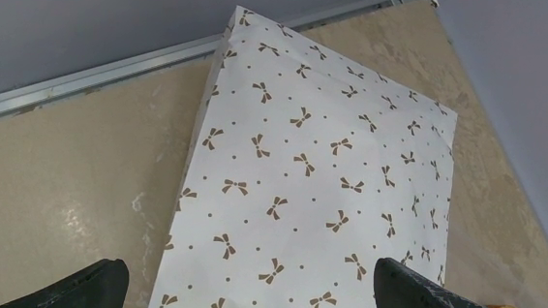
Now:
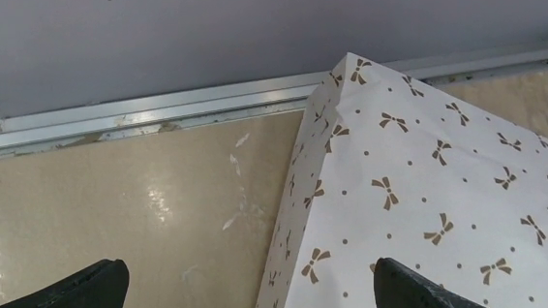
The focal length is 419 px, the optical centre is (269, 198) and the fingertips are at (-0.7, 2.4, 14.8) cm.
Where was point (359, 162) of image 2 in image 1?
[250, 91]
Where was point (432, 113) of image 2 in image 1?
[298, 50]
